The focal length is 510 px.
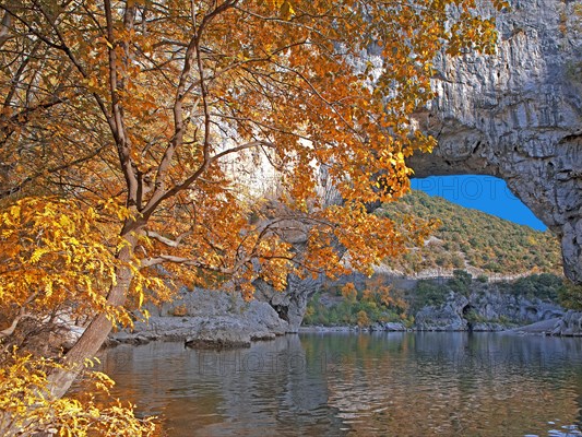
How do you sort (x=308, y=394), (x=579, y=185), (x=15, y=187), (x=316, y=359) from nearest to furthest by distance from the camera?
1. (x=15, y=187)
2. (x=308, y=394)
3. (x=316, y=359)
4. (x=579, y=185)

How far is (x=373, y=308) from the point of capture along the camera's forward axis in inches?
2538

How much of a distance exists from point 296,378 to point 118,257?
1100 centimetres

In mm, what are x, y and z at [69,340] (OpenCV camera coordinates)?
(-7017, 3858, 16506)

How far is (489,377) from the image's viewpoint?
15.4 meters

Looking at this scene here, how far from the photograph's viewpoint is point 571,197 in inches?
1285

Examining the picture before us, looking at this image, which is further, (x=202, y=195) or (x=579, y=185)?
(x=579, y=185)

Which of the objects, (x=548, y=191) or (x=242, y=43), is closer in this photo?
(x=242, y=43)

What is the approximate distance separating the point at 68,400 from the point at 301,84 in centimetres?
473

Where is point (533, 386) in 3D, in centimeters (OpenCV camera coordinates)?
(644, 446, 1349)

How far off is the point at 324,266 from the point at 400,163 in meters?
2.13

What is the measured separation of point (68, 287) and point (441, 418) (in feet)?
24.5

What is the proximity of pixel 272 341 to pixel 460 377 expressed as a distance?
17153mm

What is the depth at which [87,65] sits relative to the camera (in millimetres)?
5960

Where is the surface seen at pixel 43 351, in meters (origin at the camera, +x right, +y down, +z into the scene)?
(-5.35, 2.86, 11.26)

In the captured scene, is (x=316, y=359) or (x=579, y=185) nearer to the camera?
(x=316, y=359)

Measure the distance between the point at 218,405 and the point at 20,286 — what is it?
753 cm

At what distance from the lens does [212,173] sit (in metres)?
7.89

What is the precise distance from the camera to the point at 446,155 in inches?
1397

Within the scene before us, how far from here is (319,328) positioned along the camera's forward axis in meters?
57.1

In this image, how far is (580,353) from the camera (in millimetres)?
23005

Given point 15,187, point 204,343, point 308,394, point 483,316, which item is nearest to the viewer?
point 15,187

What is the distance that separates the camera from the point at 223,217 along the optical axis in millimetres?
7104
